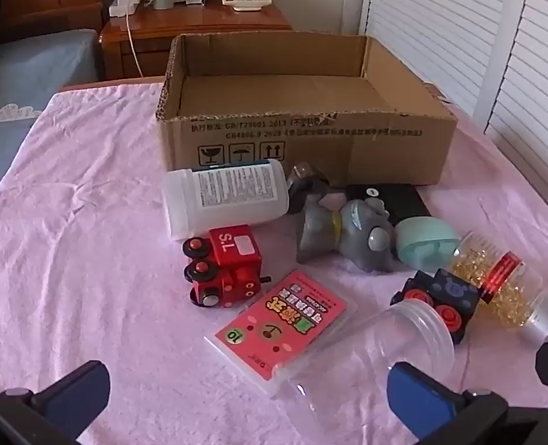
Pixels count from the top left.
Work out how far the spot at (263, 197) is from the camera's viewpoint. Approximately 11.3 in.
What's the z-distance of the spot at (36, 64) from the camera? Estimated at 32.3 in.
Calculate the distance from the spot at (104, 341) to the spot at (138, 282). About 2.1 in apart.
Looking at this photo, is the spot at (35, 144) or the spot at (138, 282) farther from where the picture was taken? It's the spot at (35, 144).
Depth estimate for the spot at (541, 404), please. 8.9 in or so.
